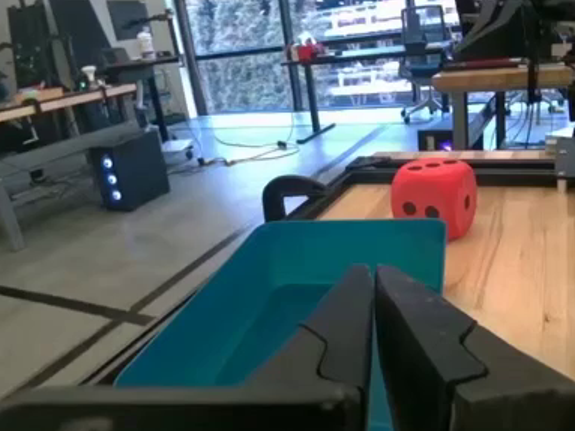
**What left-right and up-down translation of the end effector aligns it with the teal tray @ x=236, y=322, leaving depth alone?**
Left: 0.095m and down: 0.192m.

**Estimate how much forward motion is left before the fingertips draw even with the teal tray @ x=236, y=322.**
About 0.267m.

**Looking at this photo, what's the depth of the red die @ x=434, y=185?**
About 0.538m.

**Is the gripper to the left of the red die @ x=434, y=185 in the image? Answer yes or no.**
Yes.

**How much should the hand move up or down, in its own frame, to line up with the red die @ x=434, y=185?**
Down: 0.115m.

